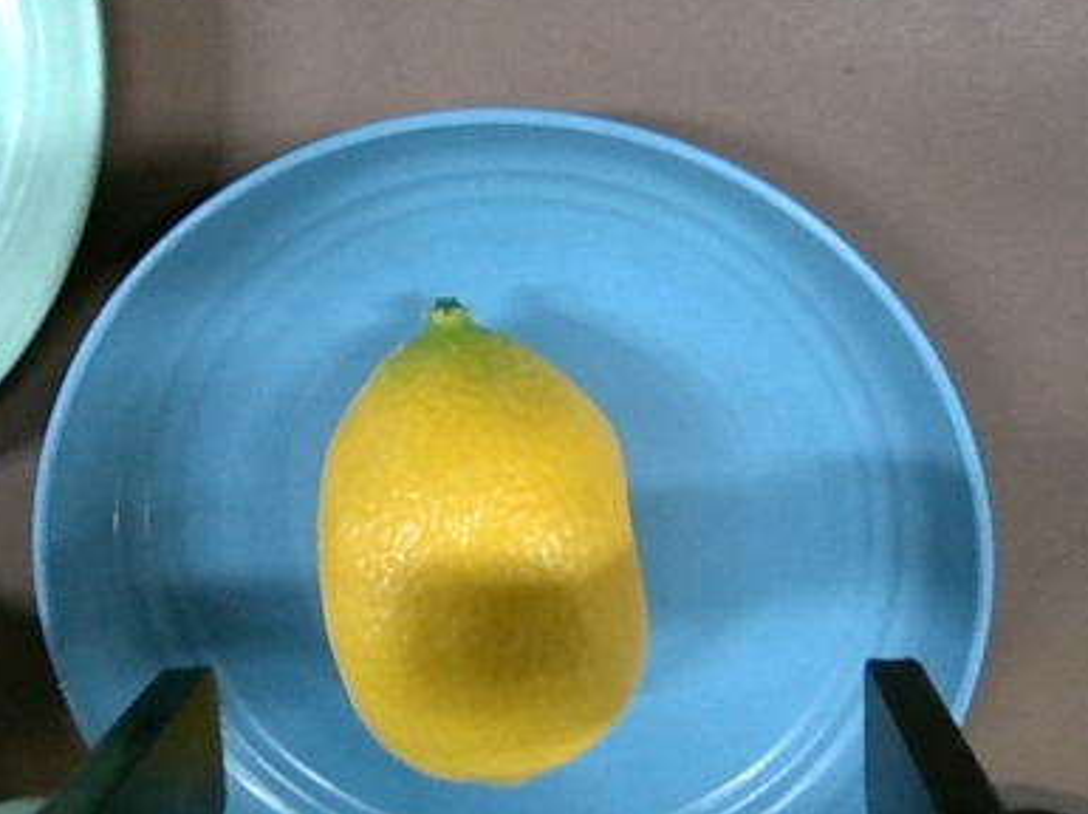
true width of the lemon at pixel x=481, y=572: 5.6 cm
